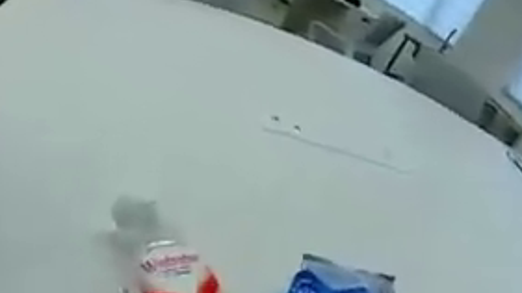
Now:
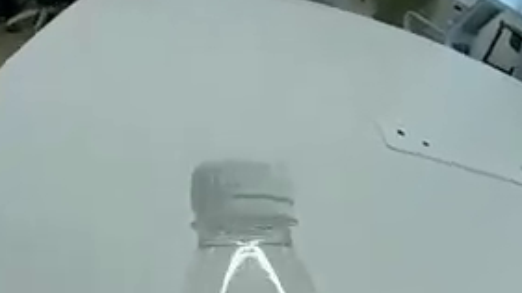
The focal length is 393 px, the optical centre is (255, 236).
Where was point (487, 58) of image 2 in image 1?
[389, 67]
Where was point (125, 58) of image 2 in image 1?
[56, 48]
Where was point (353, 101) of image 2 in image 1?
[240, 93]
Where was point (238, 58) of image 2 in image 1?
[148, 54]
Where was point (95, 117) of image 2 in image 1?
[33, 93]
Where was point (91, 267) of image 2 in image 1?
[33, 195]
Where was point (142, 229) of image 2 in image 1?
[70, 172]
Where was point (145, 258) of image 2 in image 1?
[72, 191]
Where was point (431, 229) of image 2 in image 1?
[293, 188]
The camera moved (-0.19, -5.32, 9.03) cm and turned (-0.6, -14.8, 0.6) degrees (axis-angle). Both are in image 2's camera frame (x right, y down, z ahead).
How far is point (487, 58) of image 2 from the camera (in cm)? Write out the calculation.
In image 1: (389, 67)
Lens distortion: too large to triangulate
Depth ≈ 246.9 cm
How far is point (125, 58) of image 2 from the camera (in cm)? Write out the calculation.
In image 1: (56, 48)
Lens distortion: too large to triangulate
Depth ≈ 40.7 cm
